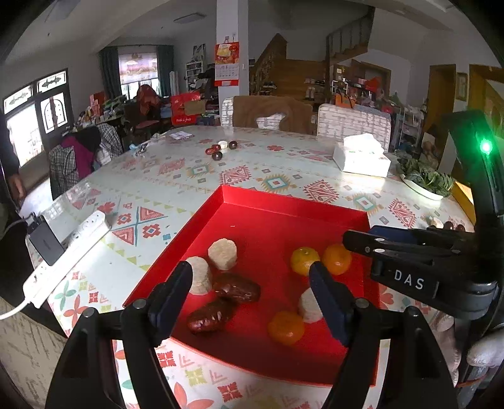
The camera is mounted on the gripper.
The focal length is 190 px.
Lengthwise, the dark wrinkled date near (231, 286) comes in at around 4.7 centimeters.
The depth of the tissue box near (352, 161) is 40.9 centimeters.
